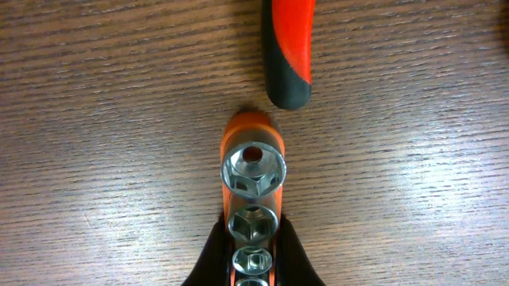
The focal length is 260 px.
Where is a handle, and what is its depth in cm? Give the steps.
Pixel: (287, 14)
Endpoints: (263, 55), (309, 55)
Span in the image = 309 − 263 = 46 px
True span ≈ 1.1 cm
Distance = focal length × true span ÷ span in the image = 260 × 1.1 ÷ 46 = 6.2 cm
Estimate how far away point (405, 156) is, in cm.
8.3
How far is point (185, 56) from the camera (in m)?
0.07
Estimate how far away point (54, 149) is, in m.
0.09
